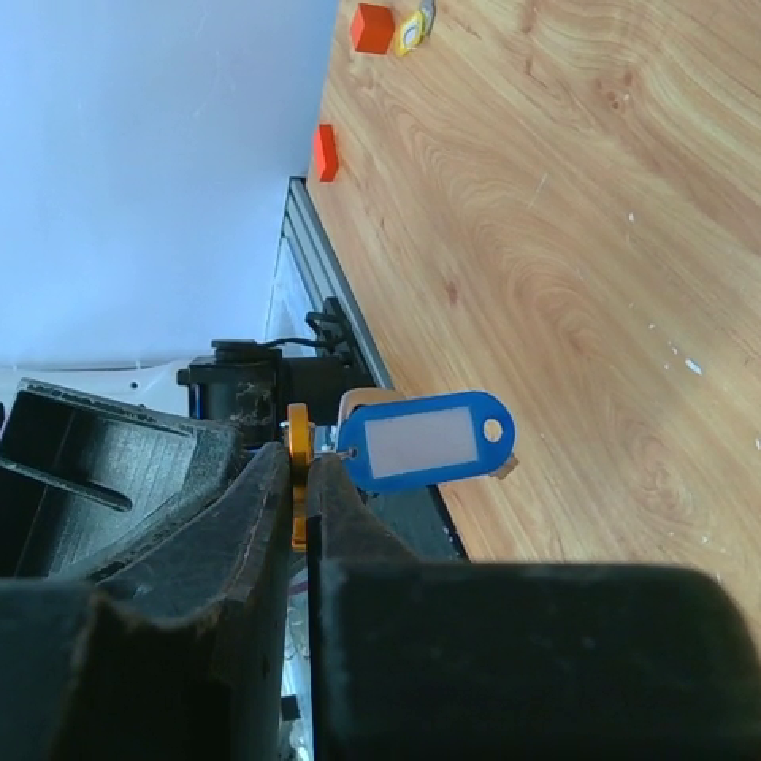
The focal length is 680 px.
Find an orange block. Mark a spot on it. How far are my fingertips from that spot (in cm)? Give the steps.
Where the fingertips would meet: pixel (302, 459), depth ≈ 14.9 cm
Orange block: pixel (324, 141), depth ≈ 65.5 cm
Forward = object depth - fingertip depth = 65.5 - 14.9 = 50.6 cm
Right of the fingertips ≈ 0.1 cm
Down from the fingertips ≈ -24.4 cm
Straight-line distance = sqrt(forward^2 + right^2 + down^2) = sqrt(50.6^2 + 0.1^2 + (-24.4)^2) = 56.2 cm
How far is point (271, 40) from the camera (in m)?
0.68
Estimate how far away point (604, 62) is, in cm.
29.8
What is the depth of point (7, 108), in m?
0.67
